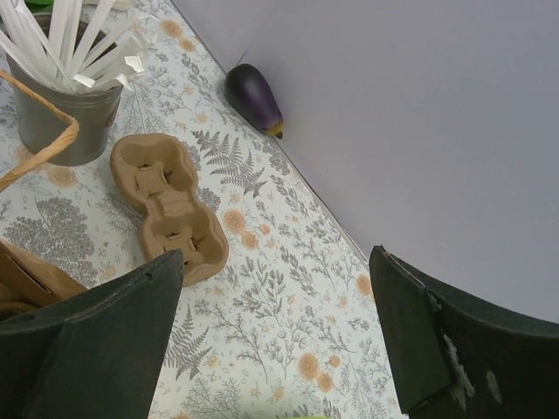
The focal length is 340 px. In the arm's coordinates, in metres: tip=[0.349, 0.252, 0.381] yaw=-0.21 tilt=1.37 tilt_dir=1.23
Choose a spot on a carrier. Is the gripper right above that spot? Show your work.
Carrier: pixel (170, 205)
Going straight down, the gripper lands at: (128, 337)
Error right in the image ≈ 0.011 m
Error up in the image ≈ 0.159 m
Image right, in the arm's axes = (cos(yaw), sin(yaw)) = (cos(-0.21), sin(-0.21)) = (0.978, -0.208)
Image up, in the arm's axes = (-sin(yaw), cos(yaw)) = (0.208, 0.978)
Move = error right × image right + error up × image up = 0.011 × (0.978, -0.208) + 0.159 × (0.208, 0.978) = (0.044, 0.153) m
Target = tip + move = (0.349, 0.252) + (0.044, 0.153) = (0.393, 0.405) m
Distance to move = √(0.044² + 0.153²) = 0.159 m
Lined up (within 0.02 m)? 0.159 ≥ 0.02, so no
